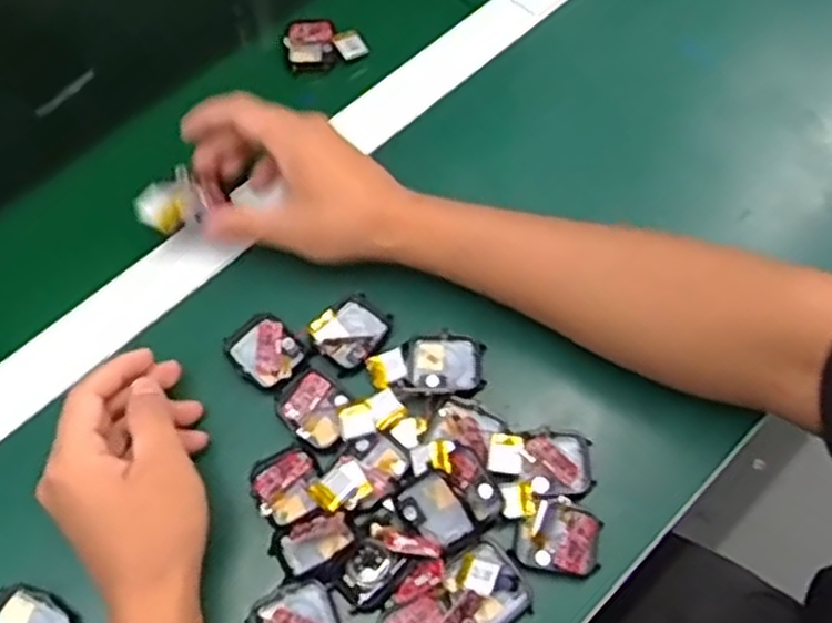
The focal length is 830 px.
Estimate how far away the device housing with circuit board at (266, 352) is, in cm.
49.3
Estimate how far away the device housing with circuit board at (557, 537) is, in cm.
44.3
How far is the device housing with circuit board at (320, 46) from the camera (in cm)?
60.7
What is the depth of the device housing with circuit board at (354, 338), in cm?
49.8
